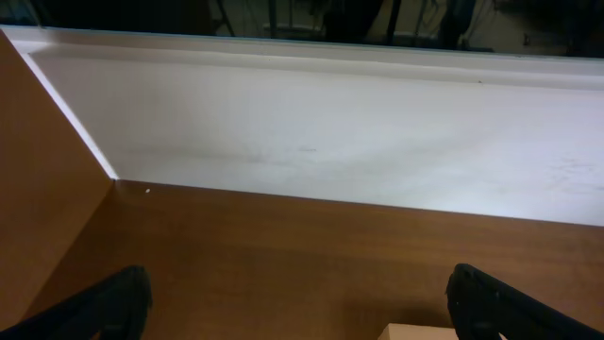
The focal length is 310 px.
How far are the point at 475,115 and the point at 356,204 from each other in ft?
1.137

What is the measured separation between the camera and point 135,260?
678 millimetres

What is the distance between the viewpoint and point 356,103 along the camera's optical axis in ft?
1.877

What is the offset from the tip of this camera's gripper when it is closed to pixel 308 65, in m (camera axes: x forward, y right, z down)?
(0.430, 0.009, -0.214)

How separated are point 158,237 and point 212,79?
398 millimetres

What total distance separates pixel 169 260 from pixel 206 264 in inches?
3.35

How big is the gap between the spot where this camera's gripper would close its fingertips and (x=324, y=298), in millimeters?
579

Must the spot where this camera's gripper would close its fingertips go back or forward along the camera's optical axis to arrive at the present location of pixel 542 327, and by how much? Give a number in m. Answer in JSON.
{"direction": "back", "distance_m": 0.036}

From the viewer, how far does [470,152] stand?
62.8 cm

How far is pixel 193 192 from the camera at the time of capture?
811 mm

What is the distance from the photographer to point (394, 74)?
51.8 cm

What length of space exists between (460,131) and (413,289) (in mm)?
336

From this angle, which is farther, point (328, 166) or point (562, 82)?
point (328, 166)

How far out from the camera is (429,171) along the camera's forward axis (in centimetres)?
68.1

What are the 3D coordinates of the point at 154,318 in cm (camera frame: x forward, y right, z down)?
(59.6, -29.2, 29.0)

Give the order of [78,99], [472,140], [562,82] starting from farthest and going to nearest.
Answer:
1. [78,99]
2. [472,140]
3. [562,82]

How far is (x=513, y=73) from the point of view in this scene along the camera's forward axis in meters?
0.493

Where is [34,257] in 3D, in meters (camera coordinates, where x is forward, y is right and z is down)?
(0.614, -0.544, 0.175)

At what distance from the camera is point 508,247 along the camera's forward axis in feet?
2.319

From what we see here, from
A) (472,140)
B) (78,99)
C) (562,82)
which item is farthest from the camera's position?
(78,99)

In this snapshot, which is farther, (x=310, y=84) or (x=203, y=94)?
(x=203, y=94)

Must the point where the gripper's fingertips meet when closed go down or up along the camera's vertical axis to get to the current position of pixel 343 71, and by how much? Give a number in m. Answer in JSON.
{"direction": "up", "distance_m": 0.205}

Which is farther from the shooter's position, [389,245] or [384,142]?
[389,245]

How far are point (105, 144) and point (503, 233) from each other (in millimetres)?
989

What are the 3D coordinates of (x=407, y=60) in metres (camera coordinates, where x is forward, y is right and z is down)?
(0.504, 0.172, -0.181)

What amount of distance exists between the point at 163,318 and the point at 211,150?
36.1cm

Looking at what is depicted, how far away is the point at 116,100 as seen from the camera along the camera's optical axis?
63.5cm
